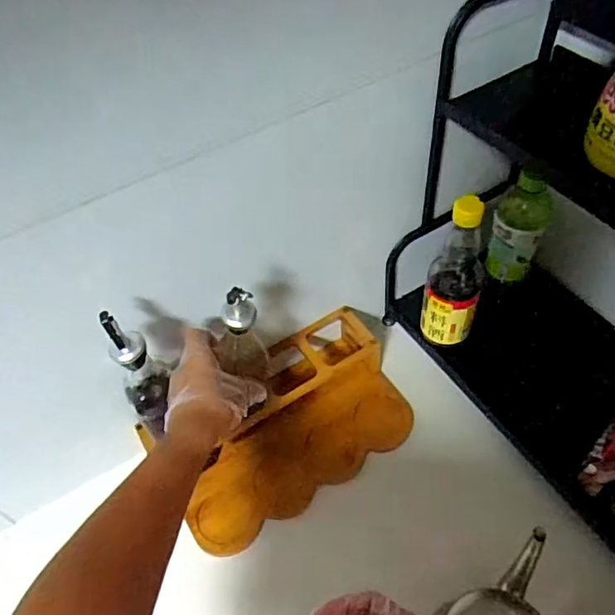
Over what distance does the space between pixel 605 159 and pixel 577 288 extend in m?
0.37

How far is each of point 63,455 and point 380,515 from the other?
0.43 m

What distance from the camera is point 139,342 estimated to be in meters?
0.54

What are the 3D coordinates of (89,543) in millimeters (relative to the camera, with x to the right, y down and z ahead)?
(-140, 152, 359)

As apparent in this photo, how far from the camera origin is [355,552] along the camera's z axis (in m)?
0.66

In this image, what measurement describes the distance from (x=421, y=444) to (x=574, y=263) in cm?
35.6

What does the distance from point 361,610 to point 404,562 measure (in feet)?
0.89

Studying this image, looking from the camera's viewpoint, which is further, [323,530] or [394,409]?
[394,409]

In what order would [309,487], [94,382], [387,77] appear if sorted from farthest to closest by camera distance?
[94,382] → [309,487] → [387,77]

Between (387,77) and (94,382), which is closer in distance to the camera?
(387,77)

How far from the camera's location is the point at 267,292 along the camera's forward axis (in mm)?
663

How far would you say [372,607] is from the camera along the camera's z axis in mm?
393

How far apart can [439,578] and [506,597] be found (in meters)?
0.16

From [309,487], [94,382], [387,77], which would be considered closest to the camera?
[387,77]

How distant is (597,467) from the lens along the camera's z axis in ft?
2.04

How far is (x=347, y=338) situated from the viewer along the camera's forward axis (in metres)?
0.81

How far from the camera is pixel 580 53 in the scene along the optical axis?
623mm

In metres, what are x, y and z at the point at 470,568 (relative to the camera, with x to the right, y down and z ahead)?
(0.186, 0.298, 0.636)

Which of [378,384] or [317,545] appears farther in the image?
[378,384]

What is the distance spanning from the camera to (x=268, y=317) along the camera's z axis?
0.68 metres

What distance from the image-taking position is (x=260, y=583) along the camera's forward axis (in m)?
0.64

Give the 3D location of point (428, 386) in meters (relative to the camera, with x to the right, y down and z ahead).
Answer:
(0.164, 0.107, 0.756)

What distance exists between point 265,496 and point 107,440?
263 millimetres
